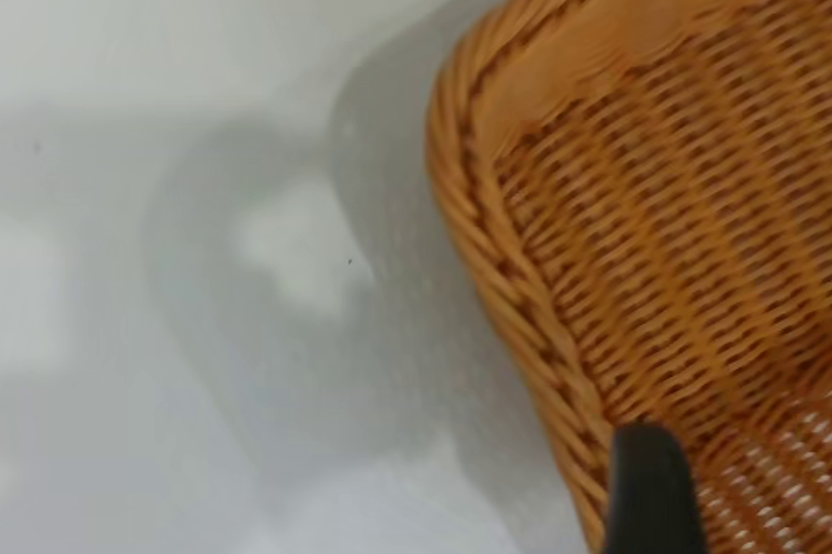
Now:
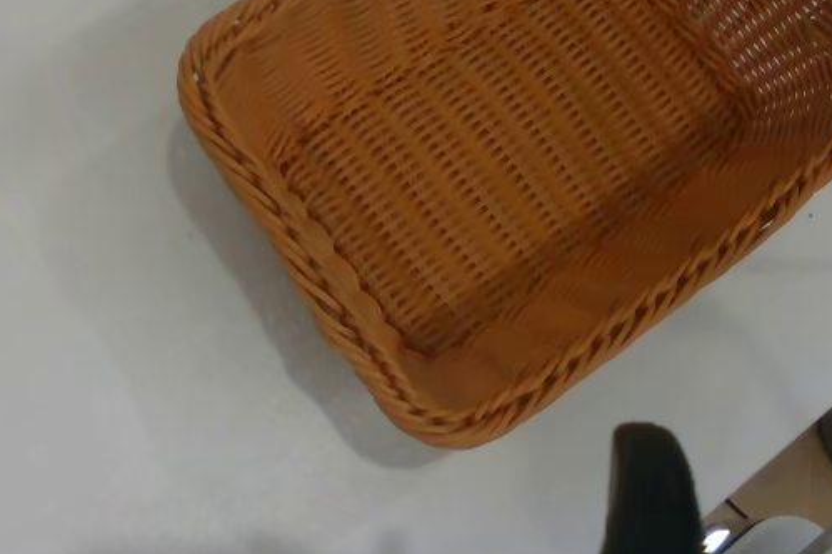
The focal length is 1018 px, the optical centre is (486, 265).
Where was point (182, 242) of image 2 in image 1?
[338, 269]
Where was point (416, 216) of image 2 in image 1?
[666, 269]
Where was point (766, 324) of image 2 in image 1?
out of view
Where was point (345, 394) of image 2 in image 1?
[532, 497]
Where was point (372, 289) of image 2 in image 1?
[593, 371]
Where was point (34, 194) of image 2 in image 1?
[130, 179]
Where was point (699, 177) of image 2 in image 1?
out of view
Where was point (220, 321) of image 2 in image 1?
[381, 388]
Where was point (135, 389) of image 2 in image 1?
[259, 480]
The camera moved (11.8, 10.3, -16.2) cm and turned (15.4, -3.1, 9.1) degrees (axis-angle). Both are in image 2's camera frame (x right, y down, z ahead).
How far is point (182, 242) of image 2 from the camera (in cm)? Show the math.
Match in image 1: (338, 269)
Lens distortion: small
Corrected for the turn = (338, 269) rotated by (-15.4, 3.1, -9.1) degrees = (414, 568)
Parallax in y = 568 − 242 = 326 px
Pixels from centre = 568 − 265 = 303 px
Depth = (focal length × move down − pixels from centre × move ahead) / parallax = (1018 × 10.3 − 303 × (-16.2)) / 326 = (10485.4 − (-4908.6)) / 326 = 15394 / 326 = 47.2 cm
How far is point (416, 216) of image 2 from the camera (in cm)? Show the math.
Match in image 1: (666, 269)
Lens distortion: small
Corrected for the turn = (666, 269) rotated by (-15.4, 3.1, -9.1) degrees = (751, 515)
Parallax in x = 751 − 416 = 335 px
Pixels from centre = 751 − 486 = 265 px
Depth = (focal length × move right − pixels from centre × move ahead) / parallax = (1018 × 11.8 − 265 × (-16.2)) / 335 = (12012.4 − (-4293)) / 335 = 16305.4 / 335 = 48.7 cm
